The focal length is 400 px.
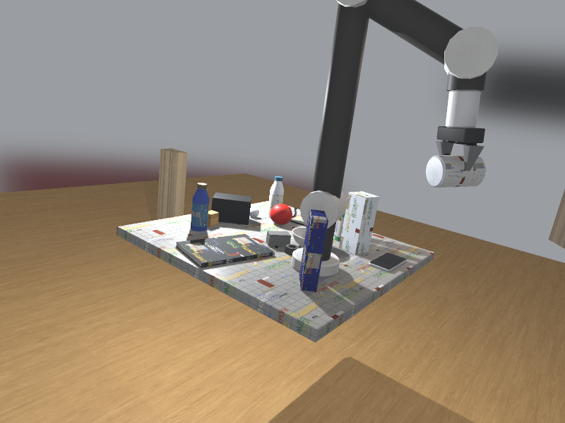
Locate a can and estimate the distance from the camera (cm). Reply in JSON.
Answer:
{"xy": [454, 172], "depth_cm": 88.3}

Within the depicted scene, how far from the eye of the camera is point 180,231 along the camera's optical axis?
4.071 feet

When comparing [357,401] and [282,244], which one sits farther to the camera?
[357,401]

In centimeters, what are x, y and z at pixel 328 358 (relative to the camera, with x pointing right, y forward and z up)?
(26.6, 228.6, -84.6)

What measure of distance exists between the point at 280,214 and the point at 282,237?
0.202 metres

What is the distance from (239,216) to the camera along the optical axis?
1.384 metres

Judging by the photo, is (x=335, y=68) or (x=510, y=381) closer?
(x=335, y=68)

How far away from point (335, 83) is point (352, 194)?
391 millimetres

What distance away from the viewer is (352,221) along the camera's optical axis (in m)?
1.237

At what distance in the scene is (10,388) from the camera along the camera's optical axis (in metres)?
1.766

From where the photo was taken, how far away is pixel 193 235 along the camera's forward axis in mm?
1226

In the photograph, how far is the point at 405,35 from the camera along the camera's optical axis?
88.4 cm

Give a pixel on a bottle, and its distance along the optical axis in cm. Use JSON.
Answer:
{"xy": [200, 209], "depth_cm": 124.4}

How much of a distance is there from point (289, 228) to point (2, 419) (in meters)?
1.408

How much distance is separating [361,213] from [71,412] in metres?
1.492

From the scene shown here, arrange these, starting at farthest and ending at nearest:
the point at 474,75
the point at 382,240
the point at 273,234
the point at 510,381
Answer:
the point at 510,381
the point at 382,240
the point at 273,234
the point at 474,75

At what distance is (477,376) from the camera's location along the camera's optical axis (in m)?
2.308

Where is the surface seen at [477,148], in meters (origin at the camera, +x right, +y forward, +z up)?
(0.418, 0.850, 0.135)

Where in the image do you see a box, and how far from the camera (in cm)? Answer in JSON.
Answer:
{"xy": [359, 222], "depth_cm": 121.9}

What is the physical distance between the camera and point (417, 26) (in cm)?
85.7

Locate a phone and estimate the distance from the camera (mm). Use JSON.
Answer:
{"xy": [388, 262], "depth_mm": 1190}
